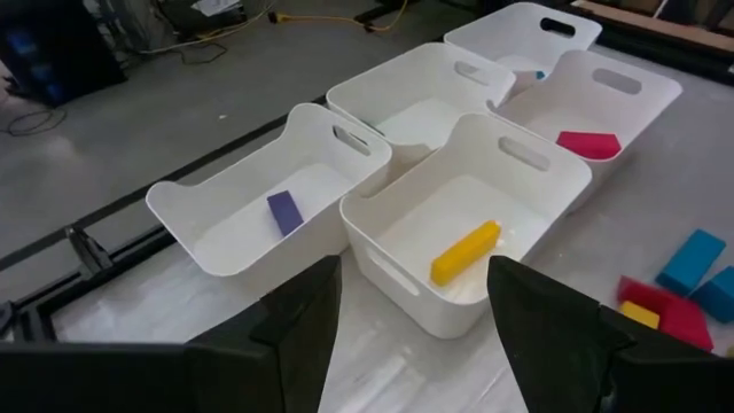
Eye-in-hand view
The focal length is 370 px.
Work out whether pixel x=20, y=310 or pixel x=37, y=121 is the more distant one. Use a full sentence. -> In terms of distance to the camera, between pixel x=20, y=310 and pixel x=37, y=121 the larger belongs to pixel x=37, y=121.
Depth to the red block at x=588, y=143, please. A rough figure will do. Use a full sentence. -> The range from the camera to the red block at x=588, y=143 is 42 centimeters.
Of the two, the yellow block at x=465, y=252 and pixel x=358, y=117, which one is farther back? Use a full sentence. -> Between the yellow block at x=465, y=252 and pixel x=358, y=117, the one lying at greater depth is pixel x=358, y=117.
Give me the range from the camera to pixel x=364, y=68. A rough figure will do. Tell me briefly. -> Pixel x=364, y=68 appears at a camera distance of 239 centimeters.
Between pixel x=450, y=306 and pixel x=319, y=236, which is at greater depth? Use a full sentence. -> Comparing how far pixel x=450, y=306 and pixel x=319, y=236 are from the camera, the farther is pixel x=319, y=236.
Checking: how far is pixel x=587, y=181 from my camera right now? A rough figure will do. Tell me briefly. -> The camera sees pixel x=587, y=181 at a depth of 31 centimeters.
